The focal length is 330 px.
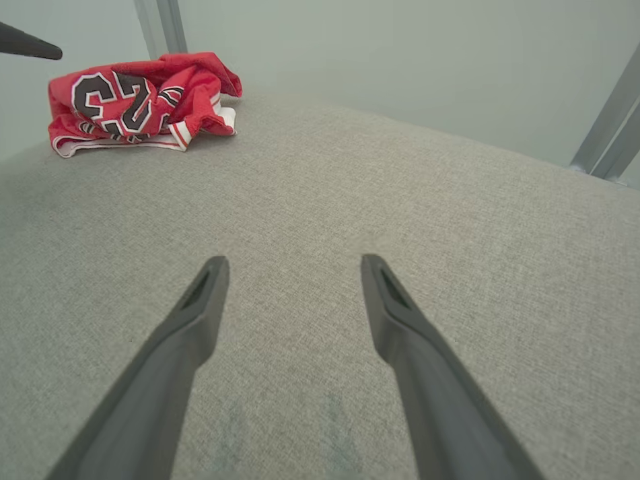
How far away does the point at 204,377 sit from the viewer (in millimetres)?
176

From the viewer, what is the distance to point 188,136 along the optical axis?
1.055 feet

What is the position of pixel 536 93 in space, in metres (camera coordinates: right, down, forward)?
(0.350, -0.238, 0.567)

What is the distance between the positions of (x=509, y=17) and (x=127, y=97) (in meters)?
0.564

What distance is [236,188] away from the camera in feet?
0.937

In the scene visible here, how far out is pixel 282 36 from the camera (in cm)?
74.0

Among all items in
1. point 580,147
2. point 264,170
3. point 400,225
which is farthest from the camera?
point 580,147

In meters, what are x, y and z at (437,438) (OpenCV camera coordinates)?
(0.021, 0.037, 0.063)

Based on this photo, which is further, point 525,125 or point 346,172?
point 525,125

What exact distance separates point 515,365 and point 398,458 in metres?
0.080

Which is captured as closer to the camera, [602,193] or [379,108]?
[602,193]

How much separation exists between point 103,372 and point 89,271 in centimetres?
8.3

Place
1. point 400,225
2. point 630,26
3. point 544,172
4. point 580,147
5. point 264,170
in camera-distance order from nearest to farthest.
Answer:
point 400,225
point 264,170
point 544,172
point 630,26
point 580,147

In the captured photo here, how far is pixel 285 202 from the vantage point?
10.74 inches

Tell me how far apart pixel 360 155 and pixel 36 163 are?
0.355 m

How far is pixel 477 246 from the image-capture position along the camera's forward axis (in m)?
0.244

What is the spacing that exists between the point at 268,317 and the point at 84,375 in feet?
0.371

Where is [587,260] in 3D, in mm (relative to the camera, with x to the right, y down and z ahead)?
(179, 14, 238)

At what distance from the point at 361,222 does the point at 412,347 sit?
18.4cm

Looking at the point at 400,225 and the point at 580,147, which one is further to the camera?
the point at 580,147

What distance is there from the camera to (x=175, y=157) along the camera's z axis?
0.323 meters

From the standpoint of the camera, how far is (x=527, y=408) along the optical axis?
0.169 m

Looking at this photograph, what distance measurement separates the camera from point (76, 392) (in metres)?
0.171
